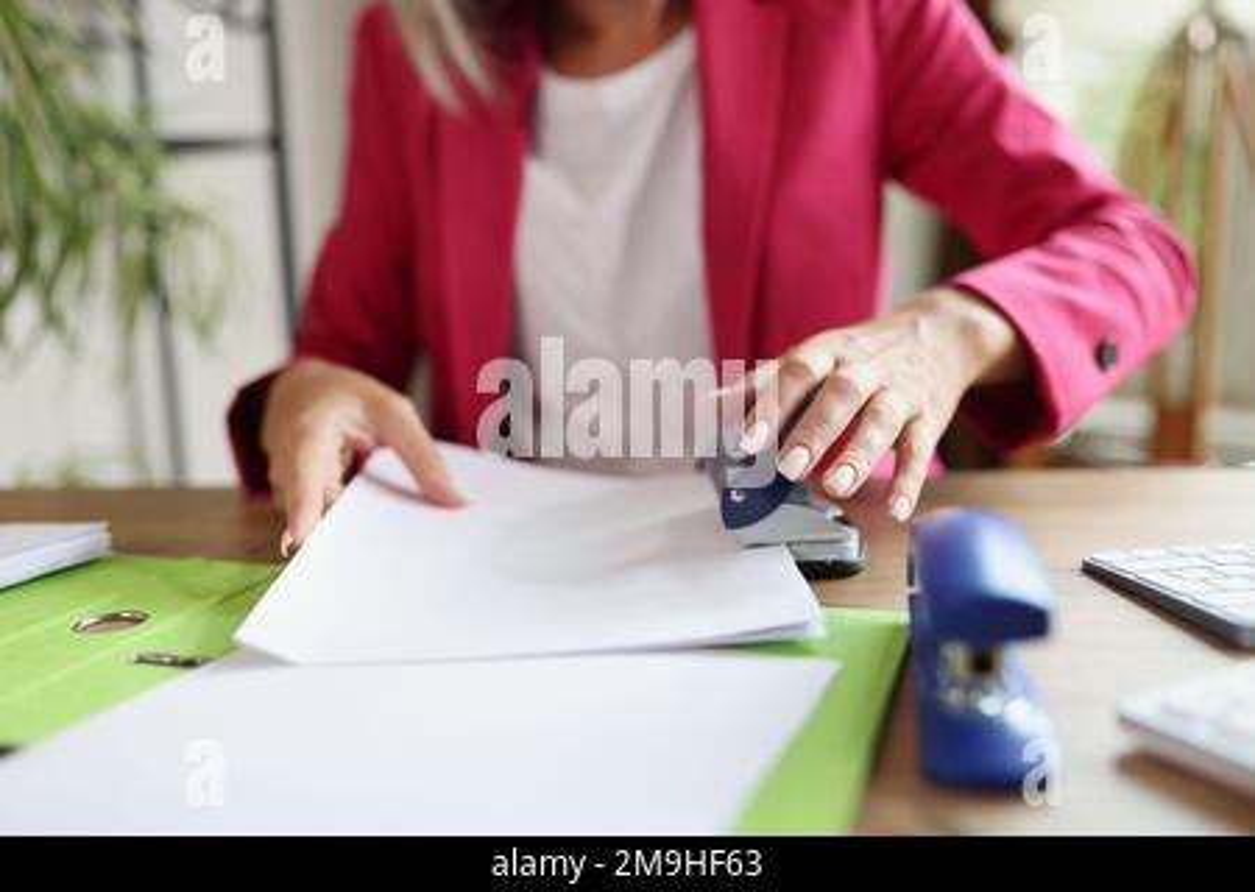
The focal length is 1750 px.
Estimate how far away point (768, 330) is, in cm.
109.3
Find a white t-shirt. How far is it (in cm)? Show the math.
Position in the image: (612, 229)
Opposite edges: (601, 469), (640, 62)
Apparent span = √((640 − 601)² + (469 − 62)²) = 409 px
True span ≈ 26.8 cm
Depth = focal length × true span ÷ apparent span = 1750 × 26.8 ÷ 409 = 114.7 cm
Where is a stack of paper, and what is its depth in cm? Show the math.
Position in the image: (522, 570)
Opposite edges: (277, 581), (796, 570)
Apparent span = √((796 − 277)² + (581 − 570)²) = 519 px
True span ≈ 22.0 cm
Depth = focal length × true span ÷ apparent span = 1750 × 22.0 ÷ 519 = 74.2 cm
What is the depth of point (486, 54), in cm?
117.3
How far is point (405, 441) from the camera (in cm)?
87.3
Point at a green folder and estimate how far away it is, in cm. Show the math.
Position in the image: (832, 728)
Opposite edges: (790, 834), (879, 611)
Apparent span = √((879 − 790)² + (834 − 611)²) = 240 px
True span ≈ 8.0 cm
Depth = focal length × true span ÷ apparent span = 1750 × 8.0 ÷ 240 = 58.3 cm
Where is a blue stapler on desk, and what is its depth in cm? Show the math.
Position in the image: (977, 650)
Opposite edges: (966, 511), (988, 787)
Apparent span = √((988 − 966)² + (787 − 511)²) = 277 px
True span ≈ 8.9 cm
Depth = focal length × true span ÷ apparent span = 1750 × 8.9 ÷ 277 = 56.2 cm
